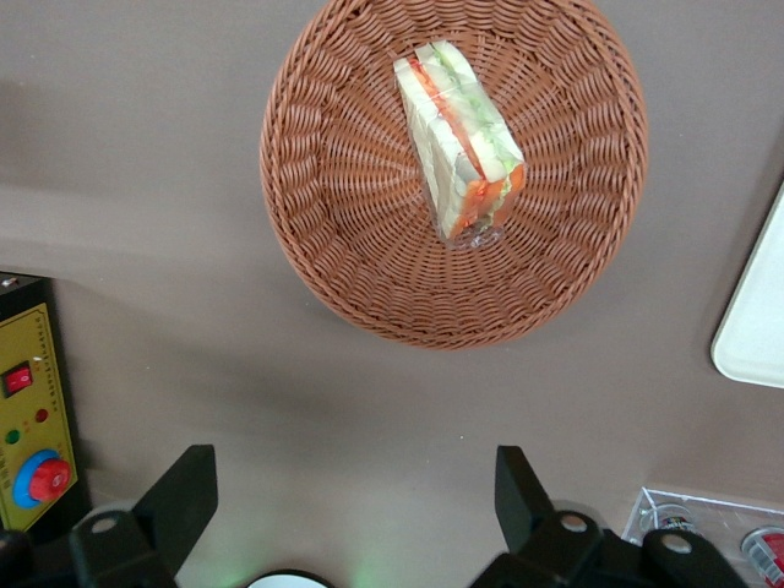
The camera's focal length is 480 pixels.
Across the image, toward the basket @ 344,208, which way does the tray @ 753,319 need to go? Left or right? left
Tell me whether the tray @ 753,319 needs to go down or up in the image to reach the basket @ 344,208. up
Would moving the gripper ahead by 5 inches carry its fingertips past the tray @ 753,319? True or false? false
